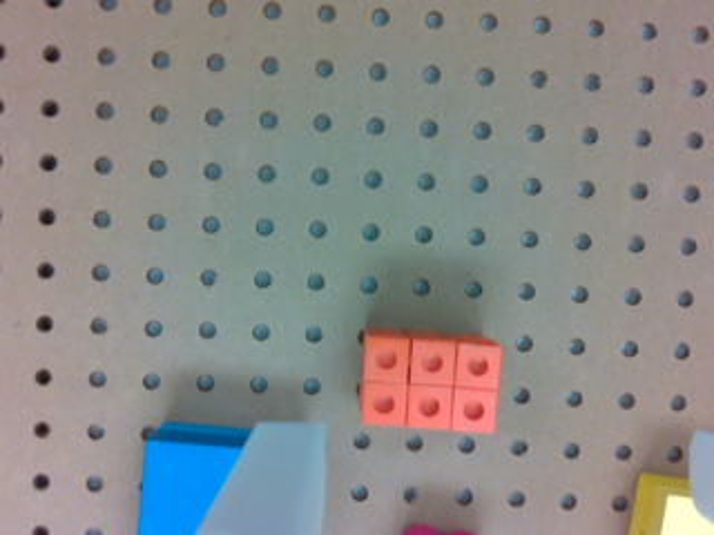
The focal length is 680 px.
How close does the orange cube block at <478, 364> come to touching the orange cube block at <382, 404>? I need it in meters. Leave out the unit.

0.021

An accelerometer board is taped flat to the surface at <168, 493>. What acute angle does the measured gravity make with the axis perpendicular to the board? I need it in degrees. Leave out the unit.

2

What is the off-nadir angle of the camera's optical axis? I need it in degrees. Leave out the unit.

2

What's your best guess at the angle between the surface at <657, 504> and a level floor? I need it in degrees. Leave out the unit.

89

